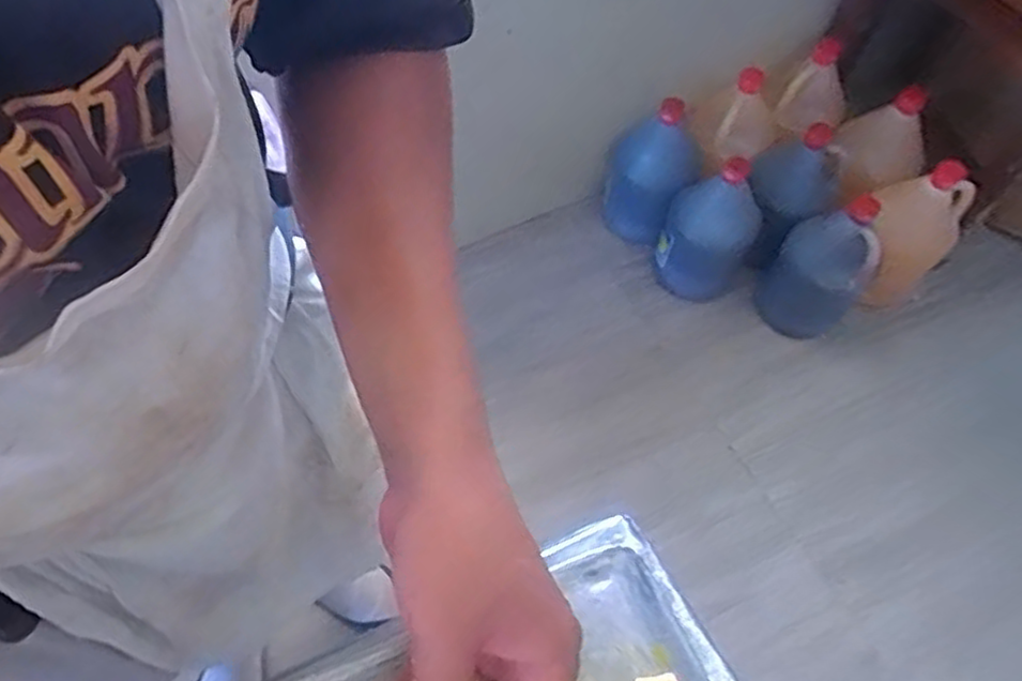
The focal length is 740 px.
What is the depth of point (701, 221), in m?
1.330
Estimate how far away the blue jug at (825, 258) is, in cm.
134.0
